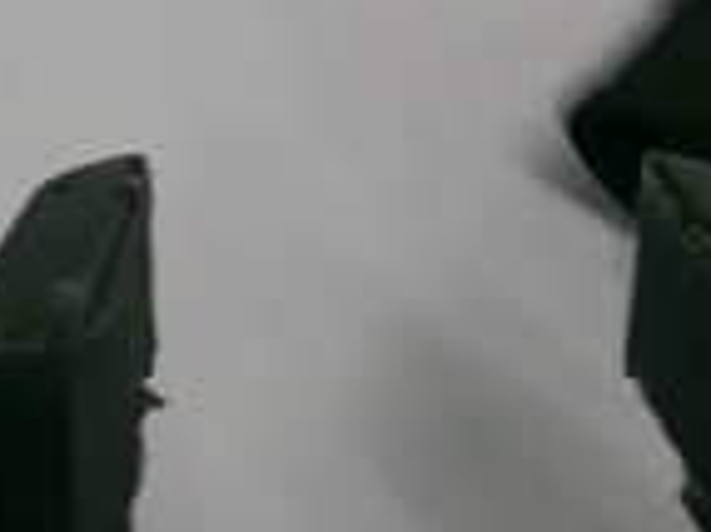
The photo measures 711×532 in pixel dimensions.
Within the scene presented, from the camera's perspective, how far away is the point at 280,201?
0.512 feet

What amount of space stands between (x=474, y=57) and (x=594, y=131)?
0.098 feet

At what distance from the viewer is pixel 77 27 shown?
173 millimetres

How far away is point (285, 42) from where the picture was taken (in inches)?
6.66

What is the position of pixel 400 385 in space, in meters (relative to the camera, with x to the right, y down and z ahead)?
(0.006, 0.015, 0.143)

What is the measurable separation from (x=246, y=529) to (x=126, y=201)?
0.060 meters

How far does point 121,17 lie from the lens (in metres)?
0.173

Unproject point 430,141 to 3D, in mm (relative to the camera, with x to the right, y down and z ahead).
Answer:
(11, -19, 159)

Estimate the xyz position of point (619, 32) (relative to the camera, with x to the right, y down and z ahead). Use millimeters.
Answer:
(40, -36, 167)

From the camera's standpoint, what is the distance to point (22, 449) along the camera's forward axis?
0.230 ft

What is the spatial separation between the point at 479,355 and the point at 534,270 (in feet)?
0.048

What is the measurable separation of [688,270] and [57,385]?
0.166 feet

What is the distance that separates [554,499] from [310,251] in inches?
1.82

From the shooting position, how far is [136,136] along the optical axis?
0.162 metres

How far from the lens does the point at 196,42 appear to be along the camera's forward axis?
170 millimetres

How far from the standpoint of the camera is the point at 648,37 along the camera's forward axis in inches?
5.76

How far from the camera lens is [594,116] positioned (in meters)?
0.141

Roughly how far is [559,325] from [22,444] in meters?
0.090
